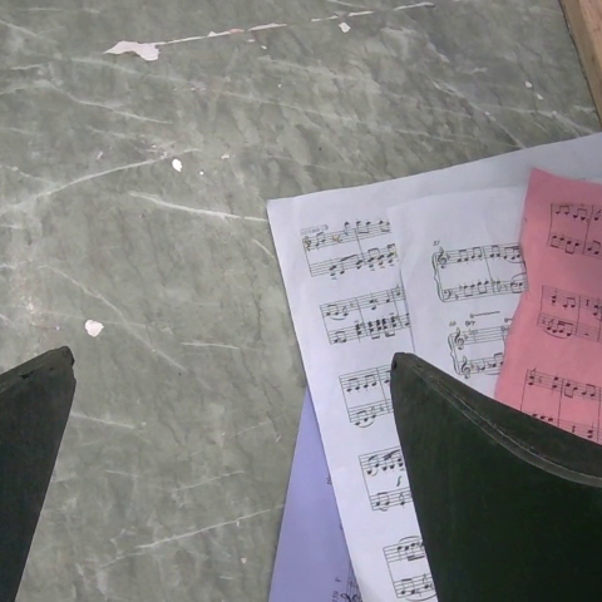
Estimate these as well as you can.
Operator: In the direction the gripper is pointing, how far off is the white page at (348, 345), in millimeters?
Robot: 89 mm
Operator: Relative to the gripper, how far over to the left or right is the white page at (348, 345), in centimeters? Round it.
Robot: right: 6 cm
